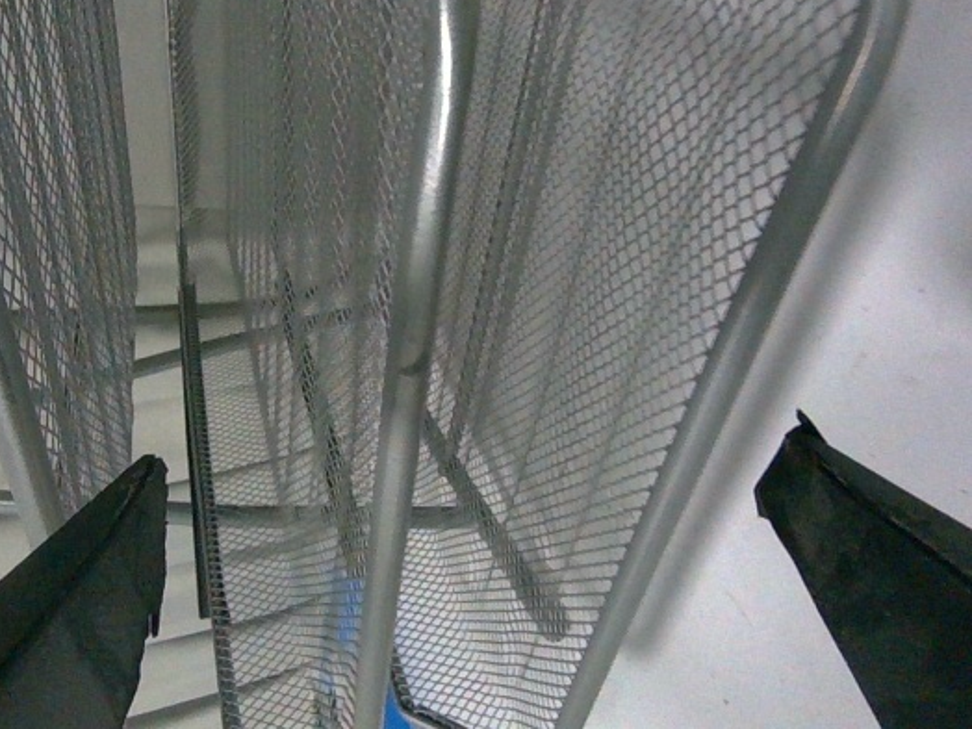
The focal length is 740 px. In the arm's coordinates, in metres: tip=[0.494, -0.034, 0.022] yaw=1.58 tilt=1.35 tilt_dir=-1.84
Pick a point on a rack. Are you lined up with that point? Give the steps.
Rack: at (414, 210)
Going straight down, the gripper lands at: (437, 458)
Offset right in the picture ≈ 0.004 m
Offset up in the picture ≈ 0.035 m
Picture right, in the arm's axes = (cos(yaw), sin(yaw)) = (cos(1.58), sin(1.58)) = (-0.009, 1.000)
Picture up, in the arm's axes = (-sin(yaw), cos(yaw)) = (-1.000, -0.009)
Move = offset right · picture right + offset up · picture up = 0.004 · (-0.009, 1.000) + 0.035 · (-1.000, -0.009) = (-0.035, 0.004) m
Goal = tip + move = (0.494, -0.034) + (-0.035, 0.004) = (0.459, -0.030) m
Length of the move = √((-0.035)² + 0.004²) = 0.035 m
Lined up (within 0.02 m)? 0.035 ≥ 0.02, so no
